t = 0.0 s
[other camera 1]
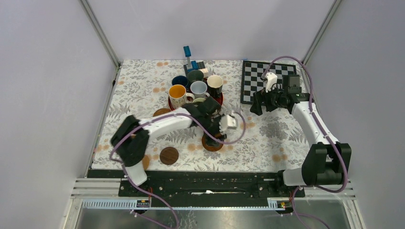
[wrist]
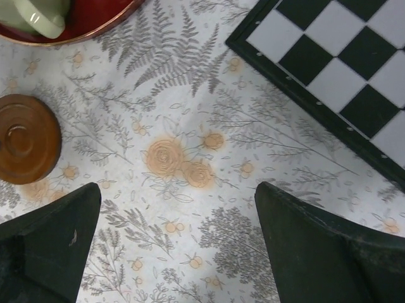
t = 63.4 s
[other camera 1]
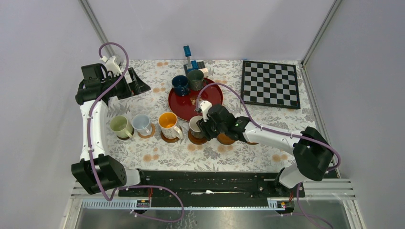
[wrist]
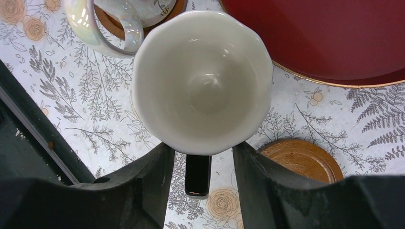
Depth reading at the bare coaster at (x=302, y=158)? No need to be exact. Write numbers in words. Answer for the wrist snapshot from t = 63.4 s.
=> Nine inches.
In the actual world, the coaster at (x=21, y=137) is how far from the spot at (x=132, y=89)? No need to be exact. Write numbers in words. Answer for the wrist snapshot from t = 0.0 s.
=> Six inches.
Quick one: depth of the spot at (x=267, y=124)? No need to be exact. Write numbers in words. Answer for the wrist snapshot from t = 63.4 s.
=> Nine inches.
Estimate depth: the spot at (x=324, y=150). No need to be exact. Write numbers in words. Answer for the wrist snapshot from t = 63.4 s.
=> Nine inches.
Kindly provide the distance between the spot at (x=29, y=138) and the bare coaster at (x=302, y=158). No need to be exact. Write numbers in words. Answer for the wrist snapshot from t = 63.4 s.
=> Thirteen inches.
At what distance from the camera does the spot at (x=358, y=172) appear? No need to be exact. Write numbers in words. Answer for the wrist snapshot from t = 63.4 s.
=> Nine inches.
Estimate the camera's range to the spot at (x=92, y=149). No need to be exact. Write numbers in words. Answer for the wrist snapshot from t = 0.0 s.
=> Twelve inches.
